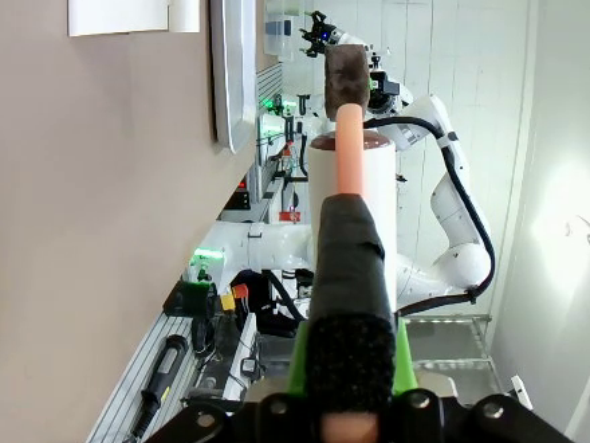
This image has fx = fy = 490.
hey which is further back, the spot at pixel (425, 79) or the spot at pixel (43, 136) The spot at pixel (425, 79).
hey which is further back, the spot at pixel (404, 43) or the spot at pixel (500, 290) The spot at pixel (500, 290).
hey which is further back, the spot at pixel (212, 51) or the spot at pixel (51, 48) The spot at pixel (212, 51).
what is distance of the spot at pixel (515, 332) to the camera Roughly 3.91 meters.
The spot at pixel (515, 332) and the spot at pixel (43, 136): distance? Roughly 4.29 meters.
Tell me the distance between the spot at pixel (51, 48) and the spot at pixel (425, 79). Roughly 3.79 meters.
